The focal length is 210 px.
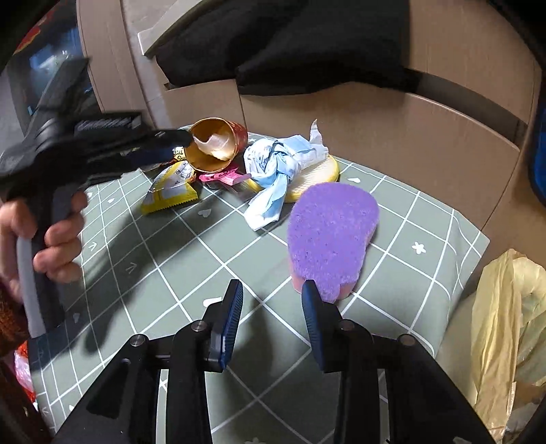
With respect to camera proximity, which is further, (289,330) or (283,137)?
(283,137)

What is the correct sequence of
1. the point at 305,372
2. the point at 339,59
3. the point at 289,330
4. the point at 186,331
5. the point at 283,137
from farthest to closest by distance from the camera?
1. the point at 283,137
2. the point at 339,59
3. the point at 289,330
4. the point at 305,372
5. the point at 186,331

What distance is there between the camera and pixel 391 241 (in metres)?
0.162

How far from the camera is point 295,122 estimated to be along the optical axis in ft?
0.953

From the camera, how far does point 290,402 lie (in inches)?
3.73

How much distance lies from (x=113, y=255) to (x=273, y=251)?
185 mm

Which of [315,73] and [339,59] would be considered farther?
[315,73]

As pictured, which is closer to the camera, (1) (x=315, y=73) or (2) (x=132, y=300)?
(2) (x=132, y=300)

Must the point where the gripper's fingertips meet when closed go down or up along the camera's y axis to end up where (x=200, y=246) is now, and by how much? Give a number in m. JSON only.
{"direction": "up", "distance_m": 0.023}

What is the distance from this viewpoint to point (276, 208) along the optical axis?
0.184 metres

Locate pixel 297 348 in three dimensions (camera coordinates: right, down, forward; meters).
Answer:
(0.017, 0.075, 0.119)

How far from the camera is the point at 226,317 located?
0.080m

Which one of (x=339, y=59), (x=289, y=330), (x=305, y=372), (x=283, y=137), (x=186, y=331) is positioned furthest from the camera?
(x=283, y=137)

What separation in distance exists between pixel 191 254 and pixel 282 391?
136 mm

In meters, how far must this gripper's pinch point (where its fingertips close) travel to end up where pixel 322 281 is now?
0.031

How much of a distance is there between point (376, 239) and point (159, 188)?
235mm

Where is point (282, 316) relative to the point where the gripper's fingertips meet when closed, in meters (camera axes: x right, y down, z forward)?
(0.006, 0.021, 0.006)

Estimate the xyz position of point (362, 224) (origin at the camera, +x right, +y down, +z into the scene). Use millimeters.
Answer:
(66, -5, 143)

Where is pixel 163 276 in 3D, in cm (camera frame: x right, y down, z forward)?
(-9.7, 4.1, 16.8)

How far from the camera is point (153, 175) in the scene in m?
0.299

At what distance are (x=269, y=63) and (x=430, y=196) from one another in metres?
0.267

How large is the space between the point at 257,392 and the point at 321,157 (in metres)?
0.228

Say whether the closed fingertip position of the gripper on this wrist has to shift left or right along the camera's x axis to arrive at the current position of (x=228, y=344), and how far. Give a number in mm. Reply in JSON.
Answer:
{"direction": "left", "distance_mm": 18}

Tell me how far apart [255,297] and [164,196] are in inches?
6.07

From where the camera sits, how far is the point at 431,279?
13.1cm

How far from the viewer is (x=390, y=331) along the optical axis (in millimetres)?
114

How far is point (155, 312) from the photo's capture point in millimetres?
144
